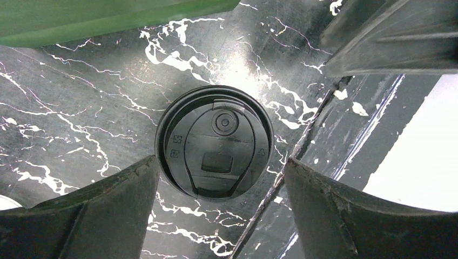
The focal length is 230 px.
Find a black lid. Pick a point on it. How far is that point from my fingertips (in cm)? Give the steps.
Where the fingertips would meet: pixel (221, 159), depth ≈ 14.9 cm
Black lid: pixel (215, 132), depth ≈ 15.7 cm
Forward = object depth − fingertip depth = 15.7 − 14.9 = 0.8 cm
Right of the fingertips ≈ -0.4 cm
Down from the fingertips ≈ -1.7 cm
Distance = √(forward² + right² + down²) = √(0.8² + (-0.4)² + (-1.7)²) = 1.9 cm
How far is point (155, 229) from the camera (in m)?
0.303
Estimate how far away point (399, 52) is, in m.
0.150
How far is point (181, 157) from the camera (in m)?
0.156
